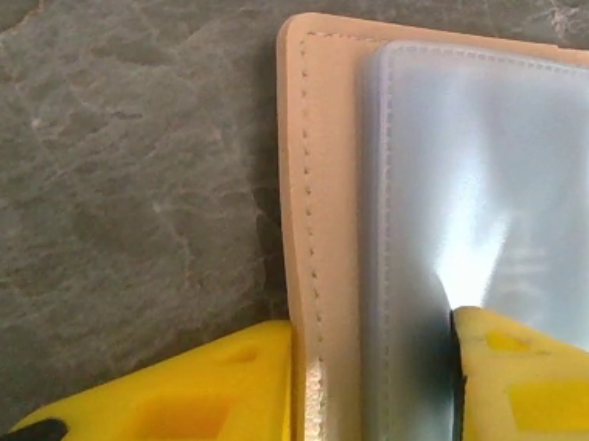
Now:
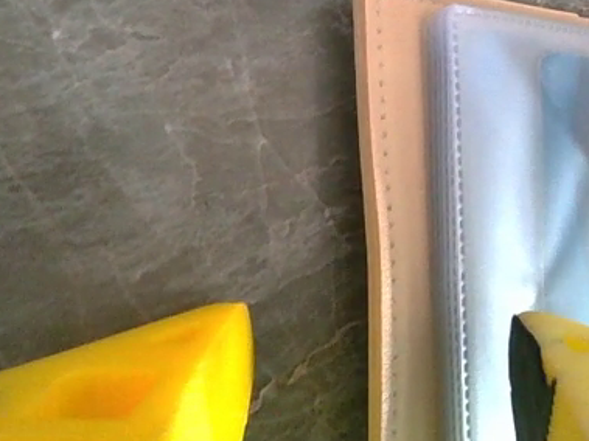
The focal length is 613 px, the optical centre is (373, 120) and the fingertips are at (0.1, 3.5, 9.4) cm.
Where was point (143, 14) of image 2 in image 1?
[125, 92]
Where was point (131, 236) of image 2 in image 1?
[123, 324]
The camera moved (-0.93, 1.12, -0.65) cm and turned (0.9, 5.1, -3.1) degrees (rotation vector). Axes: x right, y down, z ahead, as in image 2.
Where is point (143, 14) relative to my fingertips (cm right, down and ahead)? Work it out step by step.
In image 1: (125, 92)
Lens distortion: small
Without the rotation = (125, 92) rotated by (-0.9, -5.1, 3.1) degrees = (61, 85)
Parallax in x = 61 - 143 = -82 px
Pixels from centre = 61 - 373 = -312 px
Depth = (focal length * move right - pixels from centre * move ahead) / parallax = (613 * (-0.93) - (-312) * (-0.65)) / (-82) = (-570.09 - 202.8) / (-82) = -772.89 / (-82) = 9.4 cm
Right of the camera = (x - centre x) * depth / focal length = (143 - 373) * 9.4 / 613 = -3.5 cm
Down from the camera = (y - centre y) * depth / focal length = (14 - 120) * 9.4 / 613 = -1.6 cm
Offset = (right, down, depth) - fingertips = (-3.5, -1.6, 9.4) - (0.1, 3.5, 9.4) = (-3.6, -5.1, 0.0) cm
If I closed now, would that point be between the fingertips? no
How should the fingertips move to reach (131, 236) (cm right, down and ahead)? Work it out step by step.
In image 1: (123, 324)
Lens distortion: small
Without the rotation = (123, 324) rotated by (-0.9, -5.1, 3.1) degrees = (44, 328)
Parallax in y = 328 - 236 = 92 px
Pixels from centre = 328 - 120 = 208 px
Depth = (focal length * move down - pixels from centre * move ahead) / parallax = (613 * 1.12 - 208 * (-0.65)) / 92 = (686.56 - (-135.2)) / 92 = 821.76 / 92 = 8.9 cm
Right of the camera = (x - centre x) * depth / focal length = (131 - 373) * 8.9 / 613 = -3.5 cm
Down from the camera = (y - centre y) * depth / focal length = (236 - 120) * 8.9 / 613 = 1.7 cm
Offset = (right, down, depth) - fingertips = (-3.5, 1.7, 8.9) - (0.1, 3.5, 9.4) = (-3.6, -1.8, -0.5) cm
If I closed now, would that point be between the fingertips? no
